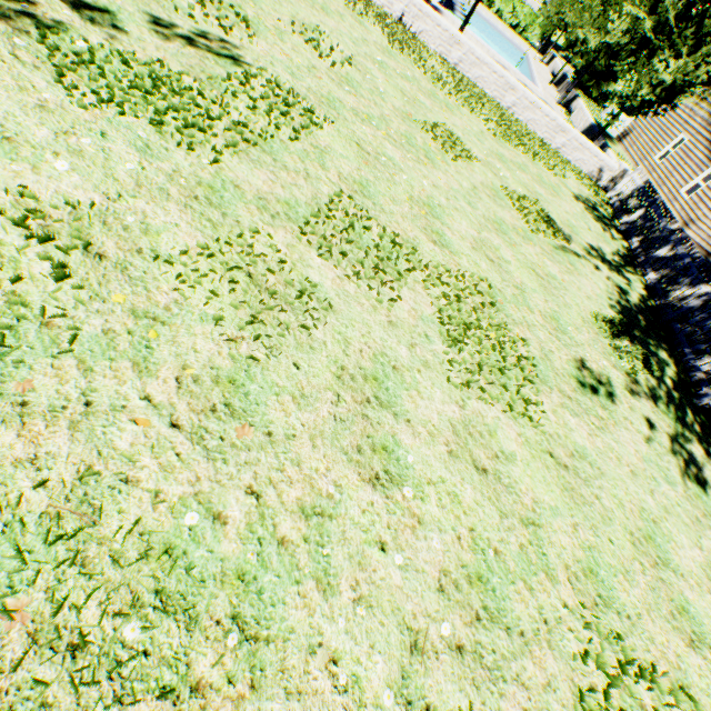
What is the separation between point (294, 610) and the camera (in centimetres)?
228

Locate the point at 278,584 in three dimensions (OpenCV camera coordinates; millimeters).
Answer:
(-501, 1490, 2309)

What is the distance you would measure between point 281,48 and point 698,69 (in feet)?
46.5

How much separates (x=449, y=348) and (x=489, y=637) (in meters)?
2.82

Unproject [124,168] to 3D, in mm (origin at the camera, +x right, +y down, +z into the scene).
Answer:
(-2257, -1833, 3480)

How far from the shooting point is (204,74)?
16.4ft

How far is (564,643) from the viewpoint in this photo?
306 cm

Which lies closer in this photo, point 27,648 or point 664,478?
point 27,648

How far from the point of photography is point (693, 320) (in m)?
8.28

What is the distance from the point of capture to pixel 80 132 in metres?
3.45

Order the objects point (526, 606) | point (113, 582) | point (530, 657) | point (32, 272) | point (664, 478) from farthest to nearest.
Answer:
point (664, 478)
point (526, 606)
point (530, 657)
point (32, 272)
point (113, 582)

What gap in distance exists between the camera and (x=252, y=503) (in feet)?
8.14

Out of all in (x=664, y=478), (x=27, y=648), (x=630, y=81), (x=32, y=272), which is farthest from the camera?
(x=630, y=81)

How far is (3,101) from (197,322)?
2.76m

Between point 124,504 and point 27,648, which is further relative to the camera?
point 124,504

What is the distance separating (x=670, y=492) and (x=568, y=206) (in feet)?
28.4

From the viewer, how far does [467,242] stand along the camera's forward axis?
243 inches

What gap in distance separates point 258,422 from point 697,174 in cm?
2592

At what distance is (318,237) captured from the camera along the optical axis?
421 centimetres

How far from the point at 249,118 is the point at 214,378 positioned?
401 cm

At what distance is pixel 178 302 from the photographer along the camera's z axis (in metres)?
3.01

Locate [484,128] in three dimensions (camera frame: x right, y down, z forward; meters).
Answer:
(3.90, -6.84, 10.70)

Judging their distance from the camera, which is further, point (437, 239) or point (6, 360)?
point (437, 239)
